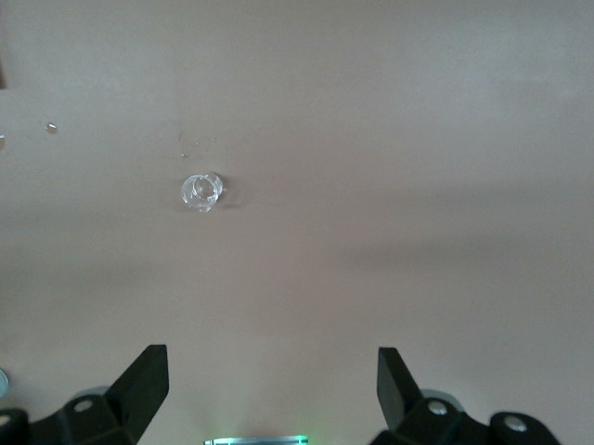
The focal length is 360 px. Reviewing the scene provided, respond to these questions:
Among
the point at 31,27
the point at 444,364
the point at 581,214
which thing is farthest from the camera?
the point at 444,364

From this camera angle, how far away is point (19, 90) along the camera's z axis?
49.3 centimetres

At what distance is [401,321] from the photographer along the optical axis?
2.027 ft

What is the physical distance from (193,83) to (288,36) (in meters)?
0.15

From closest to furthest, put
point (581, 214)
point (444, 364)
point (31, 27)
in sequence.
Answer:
point (31, 27), point (581, 214), point (444, 364)

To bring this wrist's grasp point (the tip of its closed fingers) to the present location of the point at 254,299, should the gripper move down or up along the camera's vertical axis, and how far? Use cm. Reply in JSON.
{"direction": "down", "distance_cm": 6.6}

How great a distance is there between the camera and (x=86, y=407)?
0.10 metres

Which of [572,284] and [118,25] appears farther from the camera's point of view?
[572,284]

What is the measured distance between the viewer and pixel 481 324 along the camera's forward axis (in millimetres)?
626

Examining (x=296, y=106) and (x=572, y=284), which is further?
(x=572, y=284)

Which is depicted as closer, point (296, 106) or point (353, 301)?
point (296, 106)

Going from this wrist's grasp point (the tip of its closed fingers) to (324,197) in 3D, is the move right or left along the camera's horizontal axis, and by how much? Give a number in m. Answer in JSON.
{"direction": "right", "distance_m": 0.049}

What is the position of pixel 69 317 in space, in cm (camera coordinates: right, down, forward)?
(-38.3, 15.6, 59.3)

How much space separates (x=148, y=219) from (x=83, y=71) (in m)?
0.22

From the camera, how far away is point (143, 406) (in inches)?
5.04

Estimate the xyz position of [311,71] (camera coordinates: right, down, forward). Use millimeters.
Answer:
(17, -213, 500)

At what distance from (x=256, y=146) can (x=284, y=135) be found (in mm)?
43

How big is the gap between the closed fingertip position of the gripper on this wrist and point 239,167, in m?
0.41

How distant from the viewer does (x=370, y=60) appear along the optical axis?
19.63 inches

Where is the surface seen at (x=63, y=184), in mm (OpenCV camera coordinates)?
(-352, -60, 531)

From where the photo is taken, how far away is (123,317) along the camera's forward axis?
0.60 meters

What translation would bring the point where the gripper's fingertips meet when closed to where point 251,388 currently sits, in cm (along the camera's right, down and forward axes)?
(-7.5, 23.9, 48.2)

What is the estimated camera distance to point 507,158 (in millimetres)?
545

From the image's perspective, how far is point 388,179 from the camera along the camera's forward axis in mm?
547

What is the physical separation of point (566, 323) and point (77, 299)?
842mm

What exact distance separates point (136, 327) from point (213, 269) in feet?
0.56

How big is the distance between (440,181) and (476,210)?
0.262 ft
